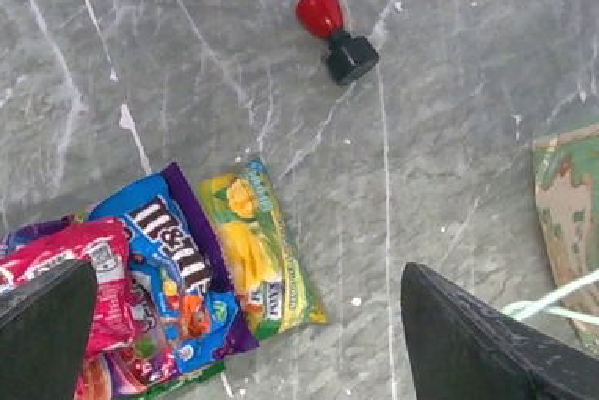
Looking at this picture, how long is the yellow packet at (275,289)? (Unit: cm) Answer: Around 11.9 cm.
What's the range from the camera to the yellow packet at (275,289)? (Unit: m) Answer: Around 0.436 m.
